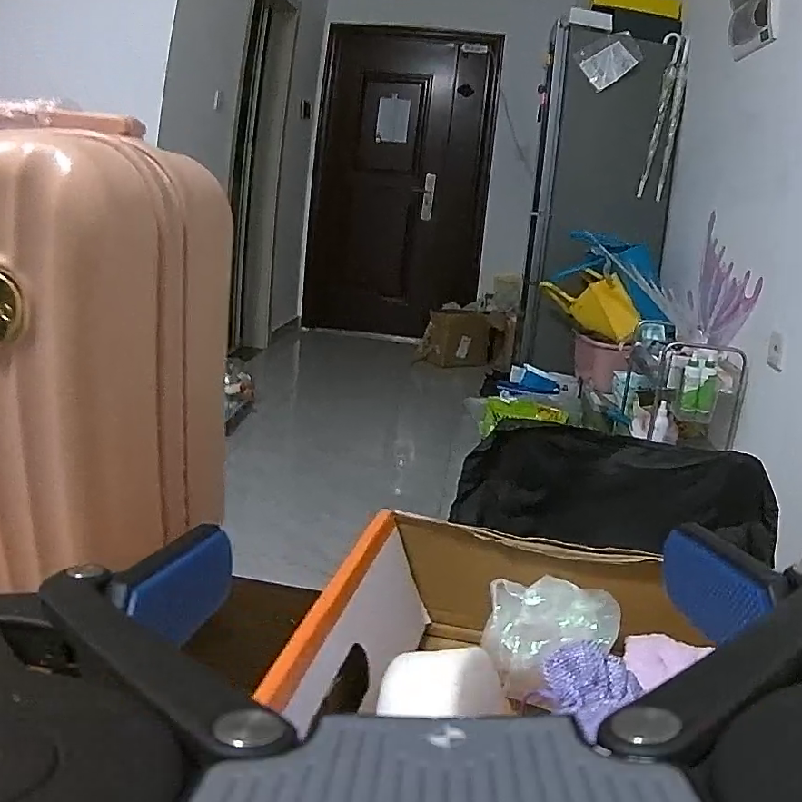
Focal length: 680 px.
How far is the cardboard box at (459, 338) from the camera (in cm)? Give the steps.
Real span ≈ 39.4 cm
Endpoints: (424, 335), (490, 341)
Span in the image = √((490 - 424)² + (341 - 335)²) = 66 px
Distance = focal length × real span / span in the image = 680 × 39.4 / 66 = 405.9 cm
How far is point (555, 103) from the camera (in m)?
2.609
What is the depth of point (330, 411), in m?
2.999
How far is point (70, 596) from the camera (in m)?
0.083
